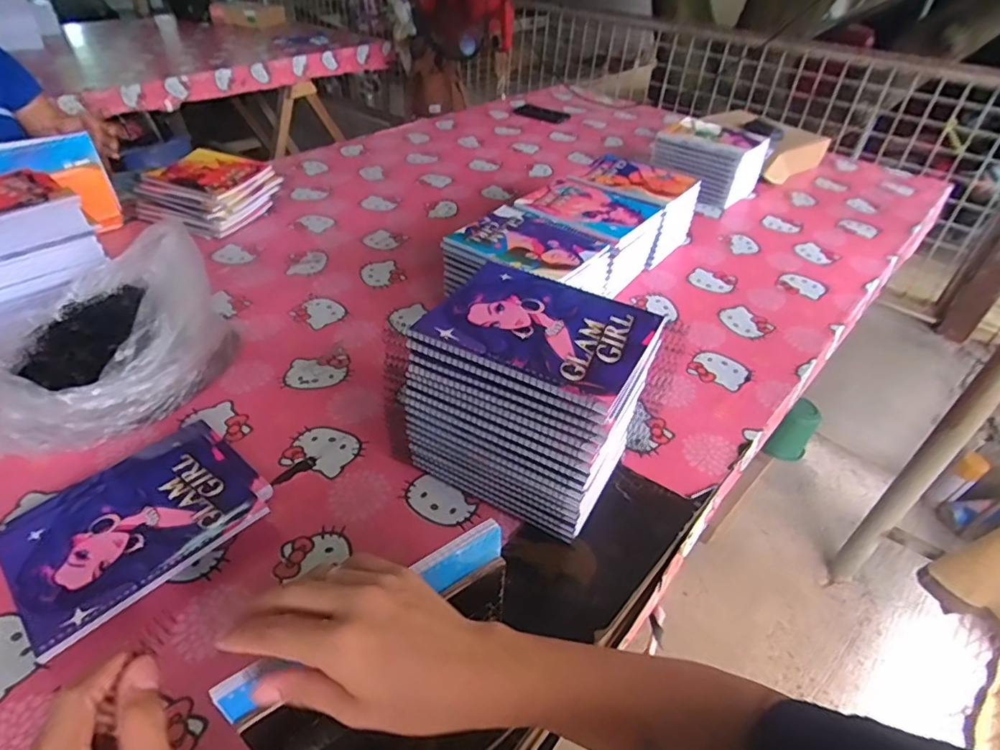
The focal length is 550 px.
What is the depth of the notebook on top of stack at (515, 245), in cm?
80.7
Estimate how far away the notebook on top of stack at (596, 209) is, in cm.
90.6
